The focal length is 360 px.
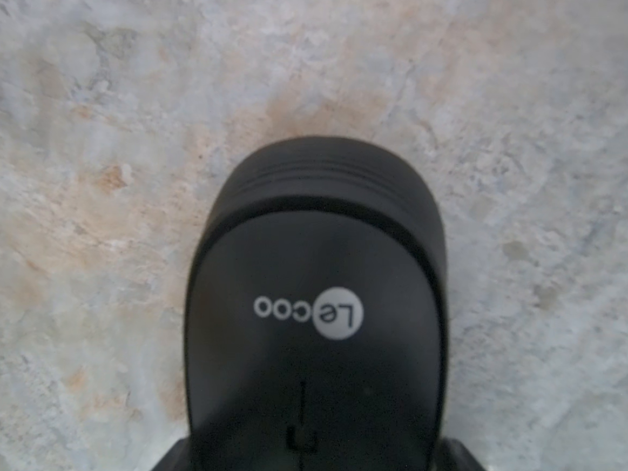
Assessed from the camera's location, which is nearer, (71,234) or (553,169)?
(553,169)

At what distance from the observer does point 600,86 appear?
84 mm

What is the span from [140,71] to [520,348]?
12.1 cm

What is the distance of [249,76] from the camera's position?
0.10 m

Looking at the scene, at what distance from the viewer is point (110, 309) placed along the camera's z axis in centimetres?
10.8

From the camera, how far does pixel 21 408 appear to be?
0.379ft

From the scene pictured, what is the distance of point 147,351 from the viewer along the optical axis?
107mm

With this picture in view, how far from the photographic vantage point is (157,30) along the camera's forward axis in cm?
10.0

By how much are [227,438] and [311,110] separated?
0.07m

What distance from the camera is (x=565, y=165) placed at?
8.6 centimetres

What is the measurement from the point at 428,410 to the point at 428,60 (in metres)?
0.07

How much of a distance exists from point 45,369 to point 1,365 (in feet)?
0.05

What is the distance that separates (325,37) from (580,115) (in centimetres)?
6.4

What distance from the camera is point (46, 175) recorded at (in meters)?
0.11

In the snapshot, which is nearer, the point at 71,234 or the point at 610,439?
the point at 610,439

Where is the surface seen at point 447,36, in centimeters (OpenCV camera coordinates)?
(3.3, -4.5, 8.8)

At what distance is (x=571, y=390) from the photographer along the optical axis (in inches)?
3.47

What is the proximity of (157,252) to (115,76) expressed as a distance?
1.79 inches

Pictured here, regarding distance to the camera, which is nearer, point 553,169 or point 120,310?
point 553,169

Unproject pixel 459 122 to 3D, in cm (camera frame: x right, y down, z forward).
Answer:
(3.6, -2.6, 8.9)

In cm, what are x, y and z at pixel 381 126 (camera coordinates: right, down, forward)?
(1.7, -2.5, 9.2)
